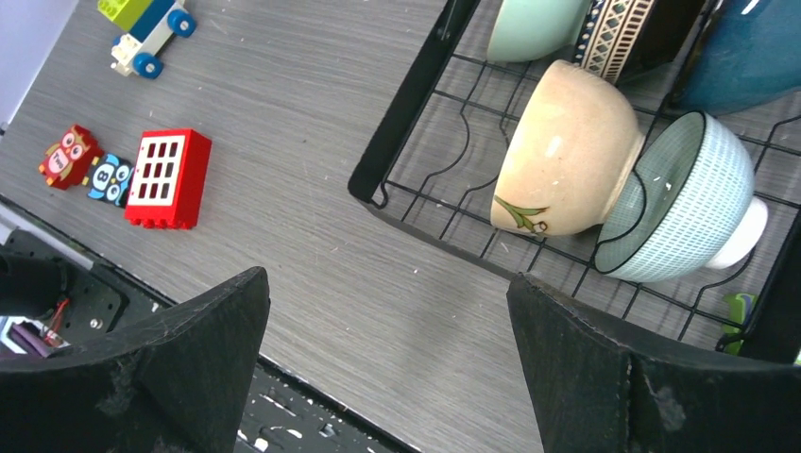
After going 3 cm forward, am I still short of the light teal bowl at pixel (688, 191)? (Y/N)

Y.

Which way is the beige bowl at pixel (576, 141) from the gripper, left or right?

Right, that's it.

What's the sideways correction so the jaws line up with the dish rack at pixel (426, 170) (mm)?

Looks like 31 mm to the right.

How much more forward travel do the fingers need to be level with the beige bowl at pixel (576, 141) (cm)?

Looks like 9.6 cm.

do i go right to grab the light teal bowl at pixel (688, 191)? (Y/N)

Y.

